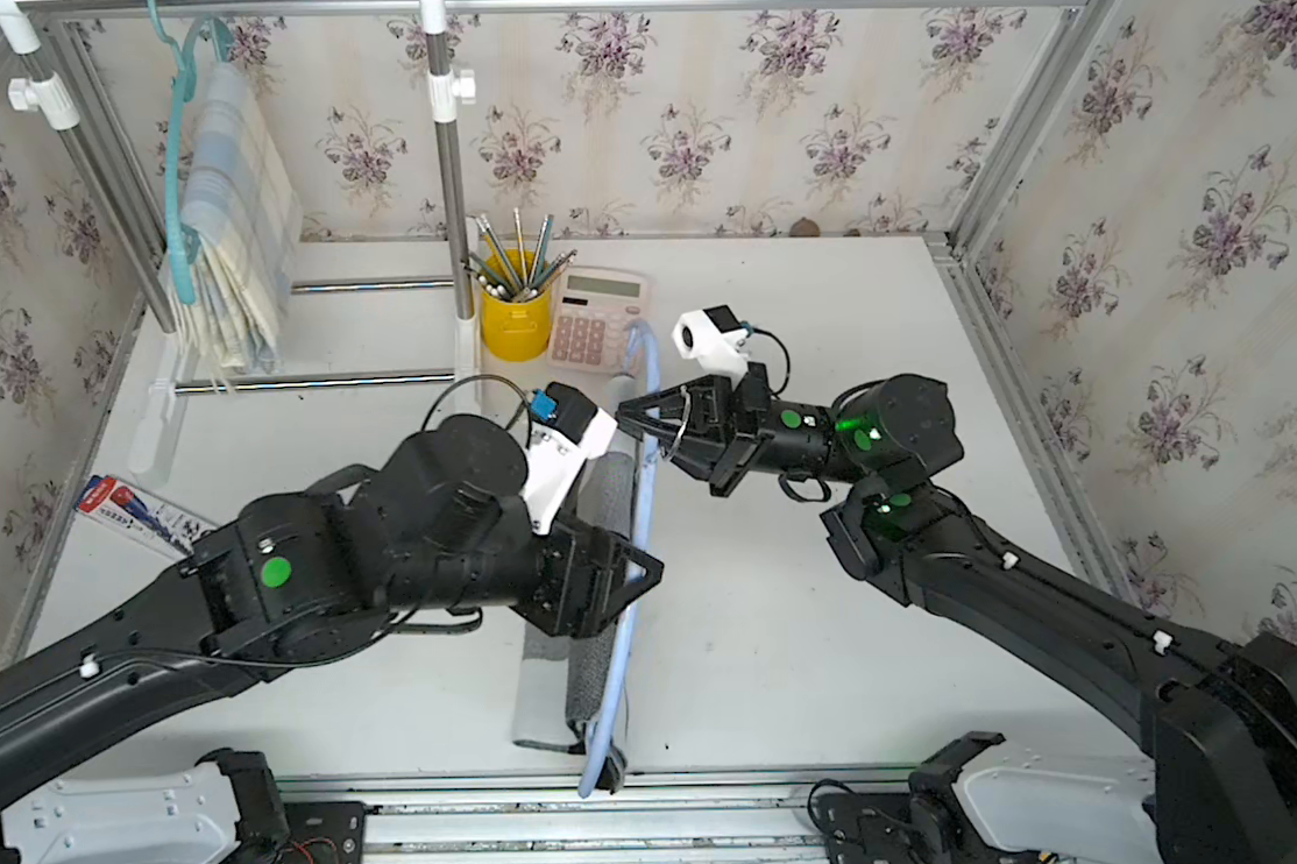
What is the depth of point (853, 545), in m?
0.616
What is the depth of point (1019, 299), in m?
1.173
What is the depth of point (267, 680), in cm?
44.8
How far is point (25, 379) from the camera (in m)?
0.966
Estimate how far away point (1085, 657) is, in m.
0.484
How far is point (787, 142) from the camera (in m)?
1.166
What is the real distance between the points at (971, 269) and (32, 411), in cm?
128.0
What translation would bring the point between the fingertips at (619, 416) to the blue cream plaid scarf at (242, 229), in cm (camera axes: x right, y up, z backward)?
-35.5, 16.2, -21.0
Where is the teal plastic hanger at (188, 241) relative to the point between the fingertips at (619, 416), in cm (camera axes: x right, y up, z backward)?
-37.9, 14.4, -13.6
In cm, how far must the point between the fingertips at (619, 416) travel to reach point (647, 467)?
4.5
